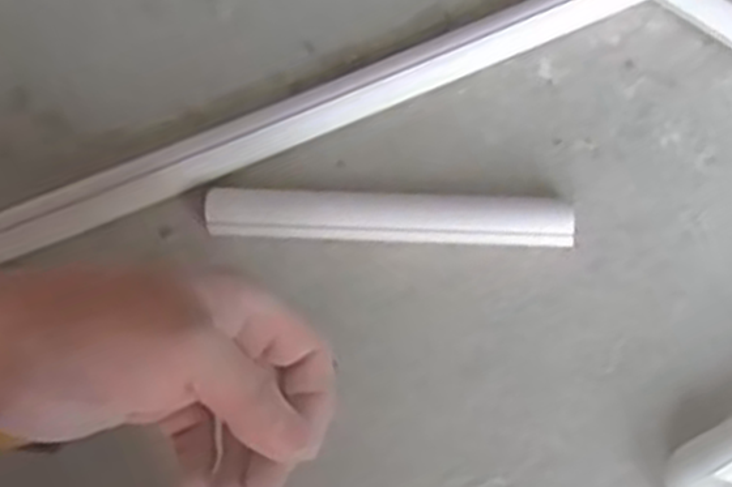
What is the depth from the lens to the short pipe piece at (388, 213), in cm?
55.4
